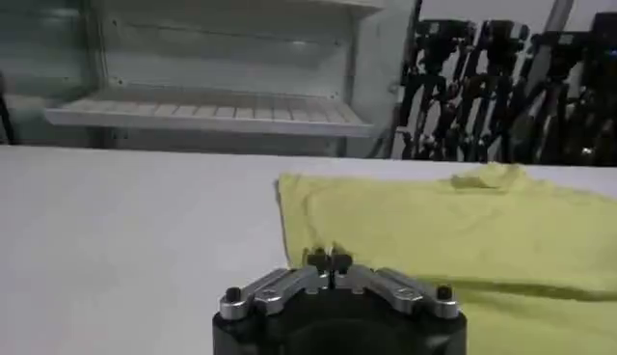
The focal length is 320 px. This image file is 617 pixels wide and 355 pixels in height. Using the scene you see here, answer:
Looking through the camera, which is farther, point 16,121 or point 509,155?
point 509,155

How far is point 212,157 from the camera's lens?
481mm

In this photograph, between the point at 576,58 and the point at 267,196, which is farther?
the point at 576,58

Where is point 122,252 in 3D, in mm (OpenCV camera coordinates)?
(-158, 60, 268)

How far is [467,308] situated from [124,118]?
910 millimetres

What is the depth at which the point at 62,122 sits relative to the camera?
0.85 m

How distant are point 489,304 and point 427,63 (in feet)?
3.39

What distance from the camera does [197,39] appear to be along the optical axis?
44.98 inches

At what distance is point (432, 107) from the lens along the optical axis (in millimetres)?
1074

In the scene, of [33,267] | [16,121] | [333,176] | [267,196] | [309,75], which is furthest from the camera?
[309,75]

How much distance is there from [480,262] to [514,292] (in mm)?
39

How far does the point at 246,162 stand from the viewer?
478mm

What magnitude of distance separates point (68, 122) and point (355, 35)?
97.5 centimetres

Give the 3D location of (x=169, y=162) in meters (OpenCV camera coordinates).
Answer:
(-0.199, -0.027, 0.450)

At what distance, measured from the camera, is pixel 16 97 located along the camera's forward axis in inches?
29.85

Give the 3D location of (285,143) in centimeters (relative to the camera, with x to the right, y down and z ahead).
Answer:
(-9.8, -15.8, 132.1)

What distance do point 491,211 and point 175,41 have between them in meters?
1.15

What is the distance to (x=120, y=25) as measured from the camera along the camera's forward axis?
1085mm

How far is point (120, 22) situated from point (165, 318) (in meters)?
1.21

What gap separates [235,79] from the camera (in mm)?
1223

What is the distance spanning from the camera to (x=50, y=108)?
86.6cm

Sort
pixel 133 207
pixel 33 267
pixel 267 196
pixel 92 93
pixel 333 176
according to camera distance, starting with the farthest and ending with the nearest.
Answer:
pixel 92 93, pixel 333 176, pixel 267 196, pixel 133 207, pixel 33 267

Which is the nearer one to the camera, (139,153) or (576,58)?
(139,153)
